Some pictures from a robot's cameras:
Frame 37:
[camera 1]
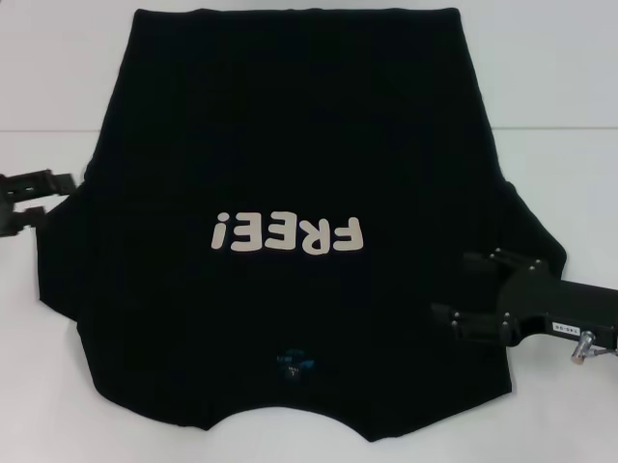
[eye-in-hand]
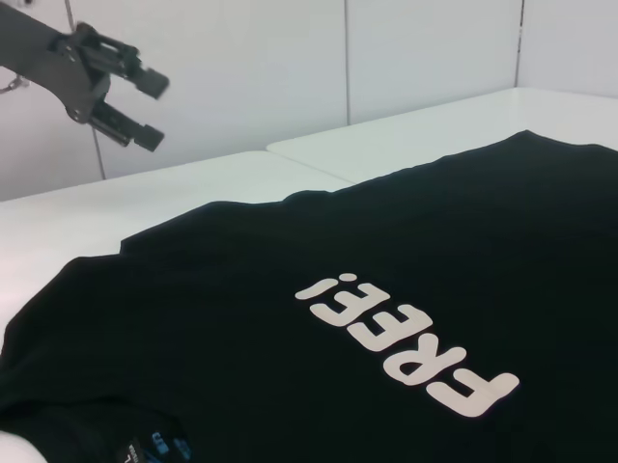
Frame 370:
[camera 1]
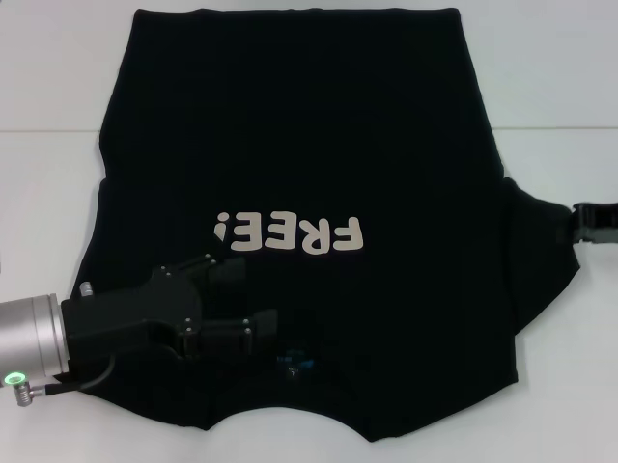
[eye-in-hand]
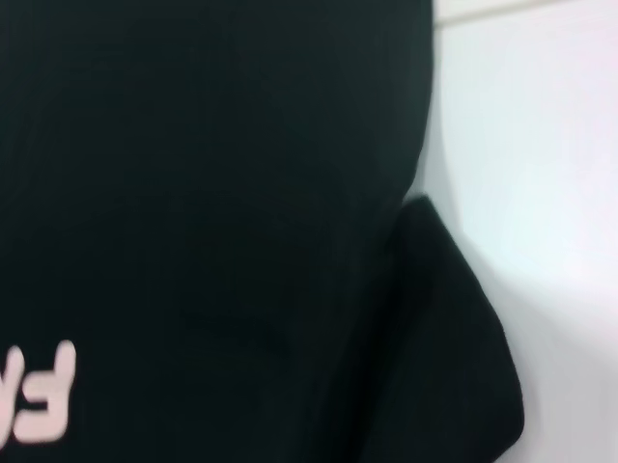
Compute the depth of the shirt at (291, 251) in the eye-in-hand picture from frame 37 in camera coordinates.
0.510 meters
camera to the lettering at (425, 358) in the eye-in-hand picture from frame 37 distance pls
0.360 meters
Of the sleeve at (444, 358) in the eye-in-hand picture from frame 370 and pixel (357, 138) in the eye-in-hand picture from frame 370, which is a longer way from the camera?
pixel (357, 138) in the eye-in-hand picture from frame 370
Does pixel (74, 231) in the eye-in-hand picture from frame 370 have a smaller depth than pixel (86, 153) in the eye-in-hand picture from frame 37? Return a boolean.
true
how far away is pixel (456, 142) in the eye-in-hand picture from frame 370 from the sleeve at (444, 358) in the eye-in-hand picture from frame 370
0.100 meters
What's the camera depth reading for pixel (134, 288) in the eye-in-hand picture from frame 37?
0.458 meters
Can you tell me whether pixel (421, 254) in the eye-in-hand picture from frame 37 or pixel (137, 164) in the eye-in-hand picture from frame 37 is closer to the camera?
pixel (421, 254) in the eye-in-hand picture from frame 37
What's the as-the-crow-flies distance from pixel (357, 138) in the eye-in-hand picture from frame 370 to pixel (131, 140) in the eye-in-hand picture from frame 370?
0.148 meters
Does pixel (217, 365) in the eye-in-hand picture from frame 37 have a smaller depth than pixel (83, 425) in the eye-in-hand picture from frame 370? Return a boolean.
false
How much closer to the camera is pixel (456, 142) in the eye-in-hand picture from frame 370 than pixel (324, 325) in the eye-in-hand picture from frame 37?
0.132 meters
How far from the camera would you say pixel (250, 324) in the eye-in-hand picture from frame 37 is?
0.406 meters
